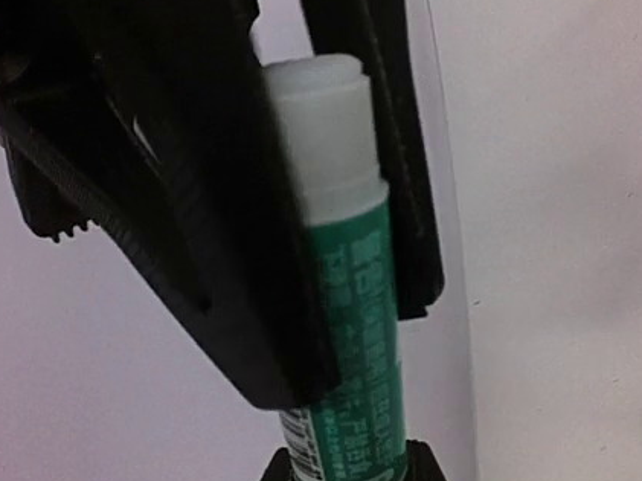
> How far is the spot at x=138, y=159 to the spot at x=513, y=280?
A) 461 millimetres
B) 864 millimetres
A
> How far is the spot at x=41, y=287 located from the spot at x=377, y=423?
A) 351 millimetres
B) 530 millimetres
B
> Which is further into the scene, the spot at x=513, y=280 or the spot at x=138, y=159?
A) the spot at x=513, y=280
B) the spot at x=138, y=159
A
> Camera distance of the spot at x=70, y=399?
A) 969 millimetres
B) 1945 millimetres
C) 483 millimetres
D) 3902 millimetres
C
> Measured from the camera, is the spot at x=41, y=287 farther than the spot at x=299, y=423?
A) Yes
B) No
A
